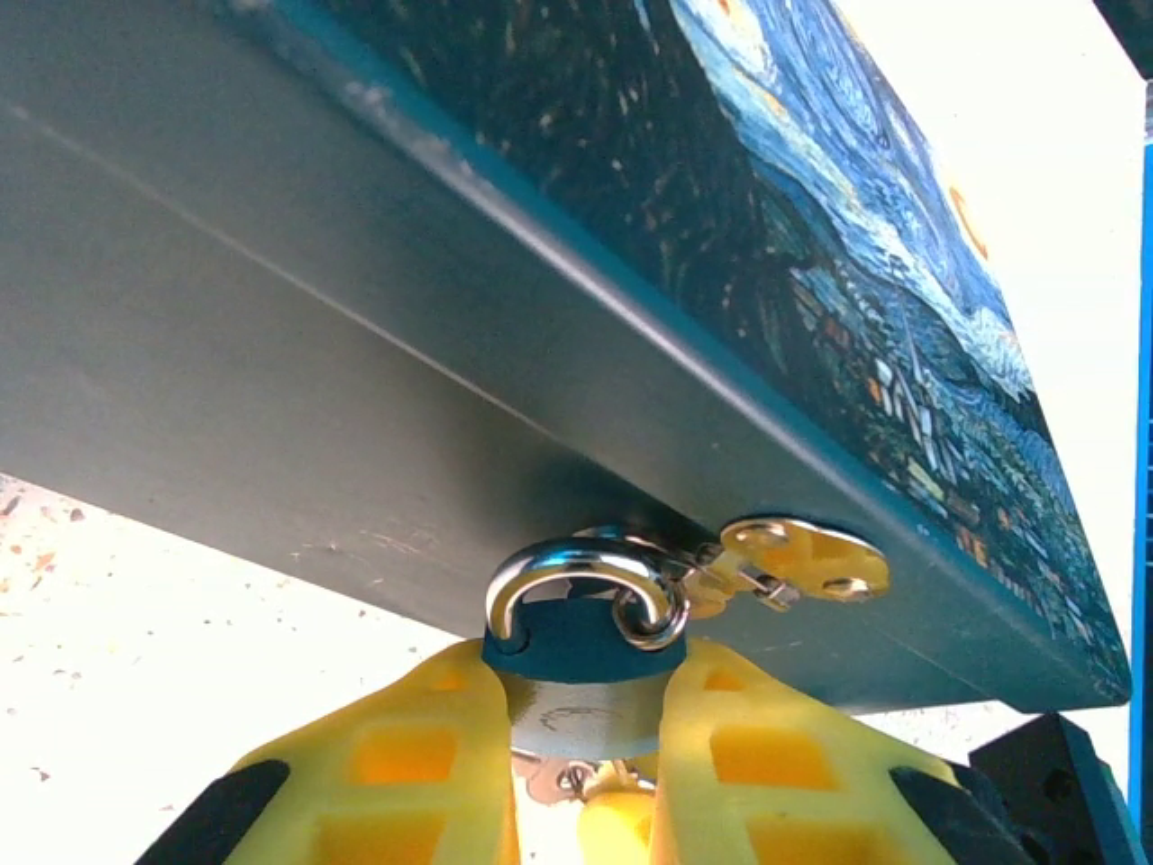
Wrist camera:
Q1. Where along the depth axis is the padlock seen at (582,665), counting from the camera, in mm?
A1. Estimated at 83 millimeters.

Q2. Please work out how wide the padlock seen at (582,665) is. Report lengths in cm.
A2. Best guess: 2.5 centimeters.

